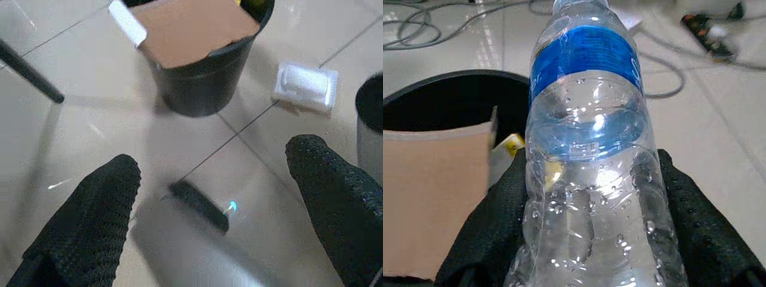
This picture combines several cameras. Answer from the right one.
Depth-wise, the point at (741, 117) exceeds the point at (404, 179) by 39.3 centimetres.
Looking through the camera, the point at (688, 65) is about 73.0 centimetres away.
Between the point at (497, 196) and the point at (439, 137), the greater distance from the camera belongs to the point at (439, 137).
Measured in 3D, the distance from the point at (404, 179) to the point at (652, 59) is 71.6 centimetres.
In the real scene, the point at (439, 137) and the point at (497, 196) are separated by 22.1 centimetres, point to point.
